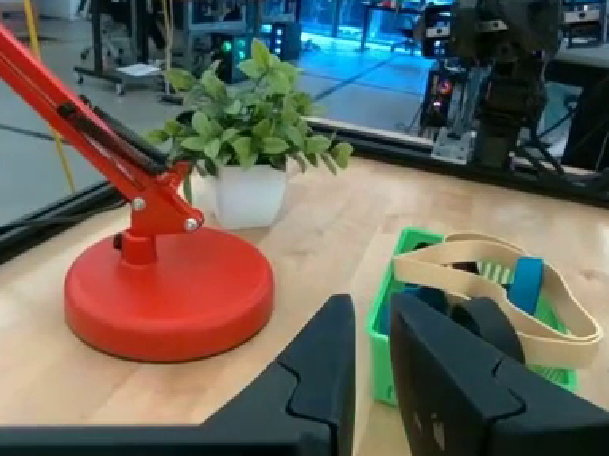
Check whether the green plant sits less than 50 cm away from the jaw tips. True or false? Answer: True.
